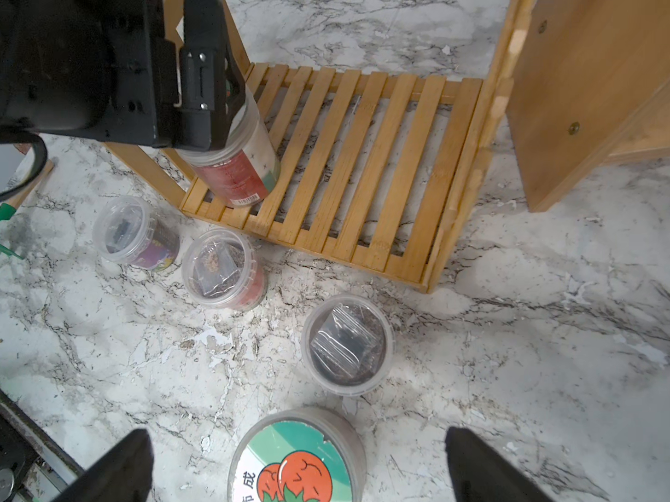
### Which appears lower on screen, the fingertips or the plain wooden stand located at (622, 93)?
the fingertips

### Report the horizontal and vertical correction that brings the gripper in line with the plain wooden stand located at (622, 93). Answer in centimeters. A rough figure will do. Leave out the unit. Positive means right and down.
[19, -10]

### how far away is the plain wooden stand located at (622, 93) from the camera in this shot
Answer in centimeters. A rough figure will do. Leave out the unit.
18

